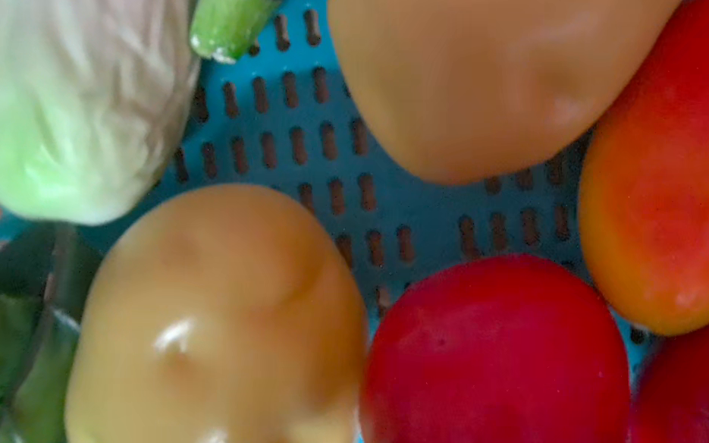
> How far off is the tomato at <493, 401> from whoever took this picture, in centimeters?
I'd estimate 8.9 cm.
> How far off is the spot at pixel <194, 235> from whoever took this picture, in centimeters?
I'd estimate 11.5 cm.
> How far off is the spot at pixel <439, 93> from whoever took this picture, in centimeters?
I'd estimate 9.9 cm.
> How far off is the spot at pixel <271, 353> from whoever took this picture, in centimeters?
I'd estimate 11.1 cm.
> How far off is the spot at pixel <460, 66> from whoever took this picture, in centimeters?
I'd estimate 9.4 cm.
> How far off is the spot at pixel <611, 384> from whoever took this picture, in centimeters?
I'd estimate 9.1 cm.
